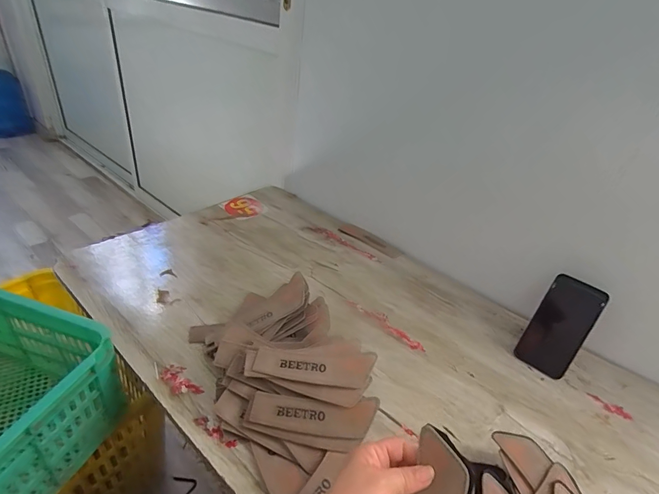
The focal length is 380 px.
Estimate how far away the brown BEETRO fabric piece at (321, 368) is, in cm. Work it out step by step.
Edge pixels: (252, 365), (372, 371)
Real span parallel to the image plane: about 16.0 cm
Span in pixels = sqrt((372 - 252)^2 + (371 - 365)^2) = 120 px
Depth = focal length * real span / span in pixels = 380 * 16.0 / 120 = 50.7 cm
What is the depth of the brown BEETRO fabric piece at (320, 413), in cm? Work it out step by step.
Edge pixels: (246, 411), (373, 418)
Real span parallel to the image plane: about 16.5 cm
Span in pixels = sqrt((373 - 246)^2 + (418 - 411)^2) = 127 px
Depth = focal length * real span / span in pixels = 380 * 16.5 / 127 = 49.4 cm
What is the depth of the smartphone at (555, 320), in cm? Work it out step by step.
Edge pixels: (585, 283), (535, 368)
Real span parallel to the image plane: about 17.1 cm
Span in pixels = sqrt((585 - 535)^2 + (368 - 283)^2) = 99 px
Depth = focal length * real span / span in pixels = 380 * 17.1 / 99 = 65.6 cm
